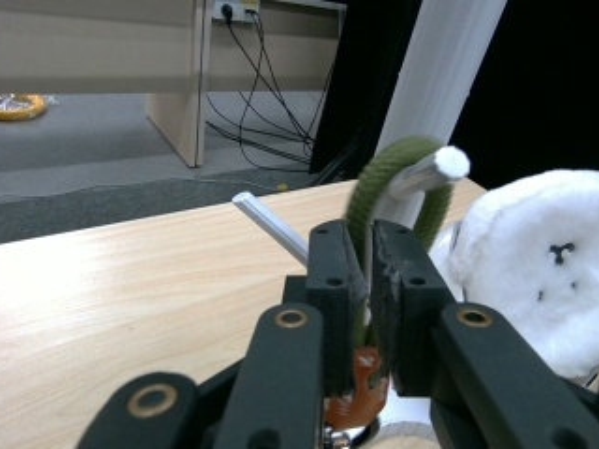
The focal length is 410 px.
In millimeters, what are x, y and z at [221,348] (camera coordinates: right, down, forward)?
(-53, 86, 286)

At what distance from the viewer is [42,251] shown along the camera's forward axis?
32.7cm

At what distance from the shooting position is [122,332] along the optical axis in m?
0.283

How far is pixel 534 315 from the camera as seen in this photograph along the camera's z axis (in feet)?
0.773

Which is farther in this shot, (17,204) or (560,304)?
(17,204)

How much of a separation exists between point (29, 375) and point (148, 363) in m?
0.065

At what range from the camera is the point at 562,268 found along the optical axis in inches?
9.29

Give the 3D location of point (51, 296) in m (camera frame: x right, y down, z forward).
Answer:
(-0.173, 0.051, 0.296)

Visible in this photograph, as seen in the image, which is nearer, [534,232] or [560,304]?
[534,232]

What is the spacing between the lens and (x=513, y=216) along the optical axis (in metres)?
0.211

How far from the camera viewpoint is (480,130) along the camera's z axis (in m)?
1.122

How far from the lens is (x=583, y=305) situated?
0.794 ft

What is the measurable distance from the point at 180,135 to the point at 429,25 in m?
1.634

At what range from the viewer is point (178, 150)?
167.6 cm

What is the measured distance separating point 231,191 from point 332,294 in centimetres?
150.0

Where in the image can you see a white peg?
[433, 169]

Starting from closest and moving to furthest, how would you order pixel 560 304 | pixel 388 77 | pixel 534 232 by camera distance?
pixel 534 232 < pixel 560 304 < pixel 388 77

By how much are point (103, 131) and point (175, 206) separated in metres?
0.586
